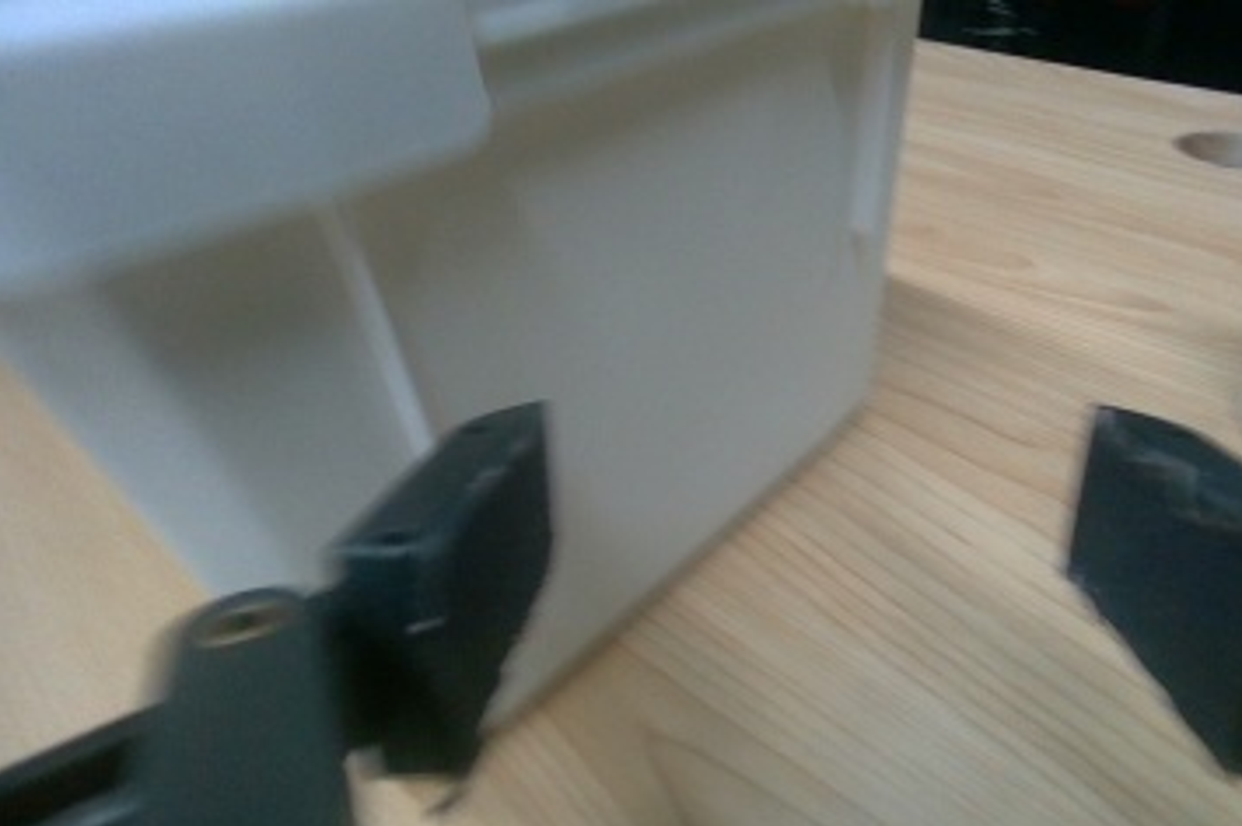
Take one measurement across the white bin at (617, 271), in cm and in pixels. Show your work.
Actual size ~ 14.6 cm
Edges: (176, 552), (901, 108)
Size in pixels = sqrt((901 - 176)**2 + (552 - 108)**2) = 850 px
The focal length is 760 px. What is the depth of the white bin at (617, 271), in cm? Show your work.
Depth = focal length * actual size / size in pixels = 760 * 14.6 / 850 = 13.1 cm
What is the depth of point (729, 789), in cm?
14.3
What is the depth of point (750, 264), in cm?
14.6
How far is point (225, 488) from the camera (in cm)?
8.8
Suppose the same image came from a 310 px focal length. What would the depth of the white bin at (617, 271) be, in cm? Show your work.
Depth = focal length * actual size / size in pixels = 310 * 14.6 / 850 = 5.3 cm
